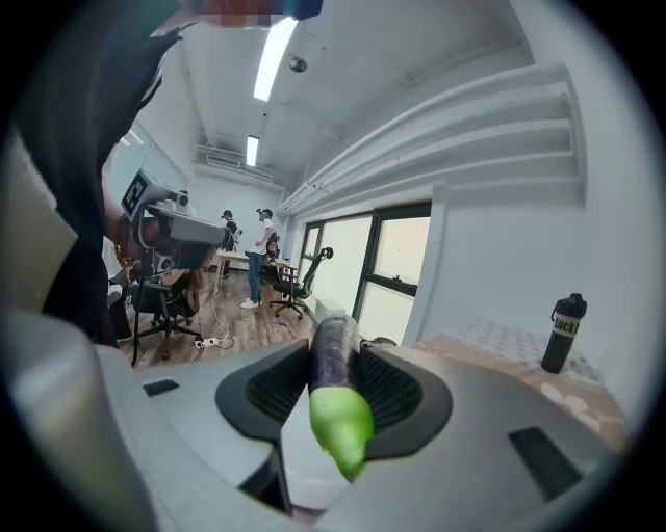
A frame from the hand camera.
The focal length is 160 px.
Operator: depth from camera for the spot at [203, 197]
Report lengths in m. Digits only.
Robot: 3.37
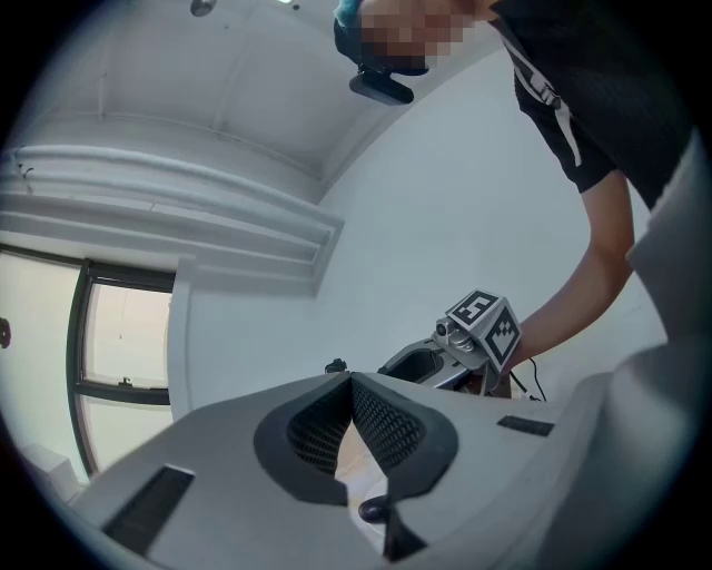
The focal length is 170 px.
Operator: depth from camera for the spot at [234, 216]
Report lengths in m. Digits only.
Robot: 0.90
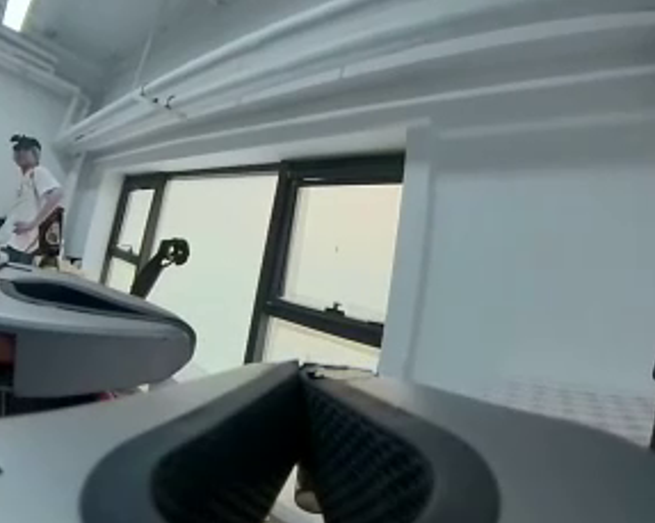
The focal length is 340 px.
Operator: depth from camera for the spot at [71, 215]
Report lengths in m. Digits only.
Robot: 3.75
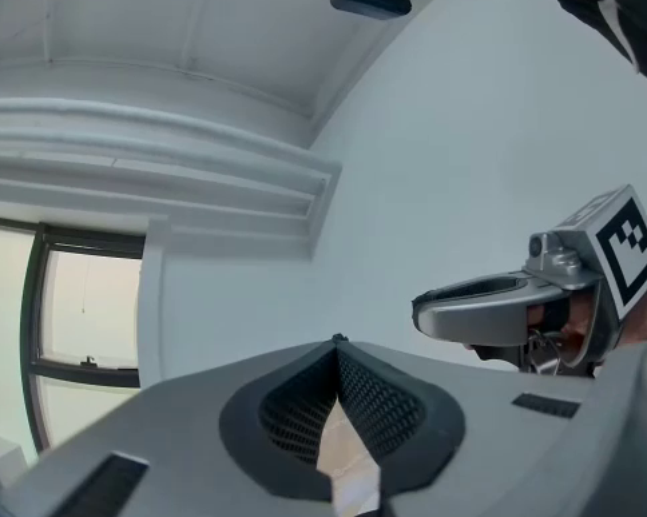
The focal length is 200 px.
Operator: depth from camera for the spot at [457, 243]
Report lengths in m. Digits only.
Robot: 0.59
